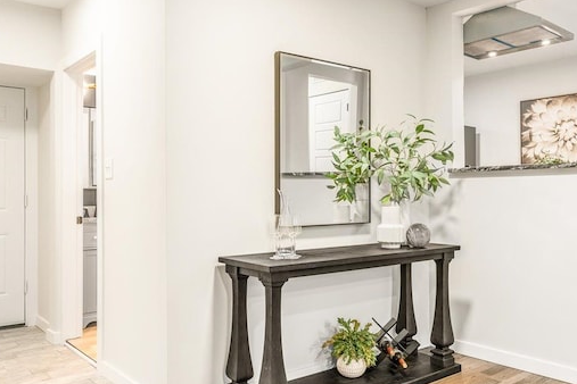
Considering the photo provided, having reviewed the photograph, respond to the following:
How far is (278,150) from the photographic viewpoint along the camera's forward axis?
277 centimetres

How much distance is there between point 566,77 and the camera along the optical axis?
494 centimetres

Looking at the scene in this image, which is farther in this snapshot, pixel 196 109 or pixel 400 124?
pixel 400 124

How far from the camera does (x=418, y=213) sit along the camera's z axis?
3526 mm

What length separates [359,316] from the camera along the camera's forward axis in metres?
3.17

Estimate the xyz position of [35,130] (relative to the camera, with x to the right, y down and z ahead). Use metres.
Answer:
(-2.06, -0.51, 4.24)

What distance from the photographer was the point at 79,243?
3.69m

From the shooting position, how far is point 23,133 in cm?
420

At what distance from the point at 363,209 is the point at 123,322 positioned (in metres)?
1.54

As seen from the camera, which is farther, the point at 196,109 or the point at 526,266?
the point at 526,266

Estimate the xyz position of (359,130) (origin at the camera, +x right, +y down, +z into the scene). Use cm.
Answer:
(43, -38, 316)

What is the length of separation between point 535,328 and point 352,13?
7.25ft

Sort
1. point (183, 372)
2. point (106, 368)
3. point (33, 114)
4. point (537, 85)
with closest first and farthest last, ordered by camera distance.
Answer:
point (183, 372) < point (106, 368) < point (33, 114) < point (537, 85)

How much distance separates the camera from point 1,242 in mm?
4106

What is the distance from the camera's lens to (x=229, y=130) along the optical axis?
2602 mm

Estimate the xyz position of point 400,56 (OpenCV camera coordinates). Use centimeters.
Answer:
(75, -91, 345)

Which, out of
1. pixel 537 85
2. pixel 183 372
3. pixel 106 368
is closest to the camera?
pixel 183 372

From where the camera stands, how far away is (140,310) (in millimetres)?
2617

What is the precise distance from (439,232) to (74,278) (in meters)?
2.59

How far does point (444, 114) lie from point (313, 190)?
1.20m

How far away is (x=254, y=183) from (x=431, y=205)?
147 centimetres

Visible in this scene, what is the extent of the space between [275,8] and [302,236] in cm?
126

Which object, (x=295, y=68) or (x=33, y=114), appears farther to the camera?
(x=33, y=114)
